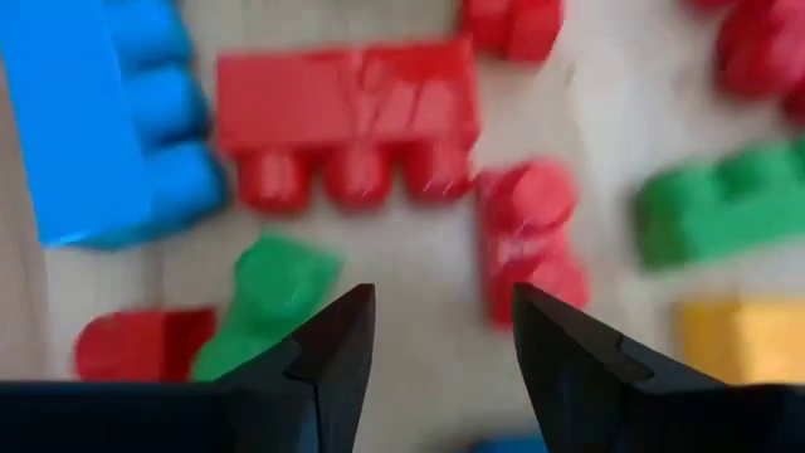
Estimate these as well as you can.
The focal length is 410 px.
Left/right direction to push the blue block near column 110, row 106 to the small red block near column 526, row 193: right.
The way the blue block near column 110, row 106 must go, vertically in the frame, to land at the small red block near column 526, row 193 is down.
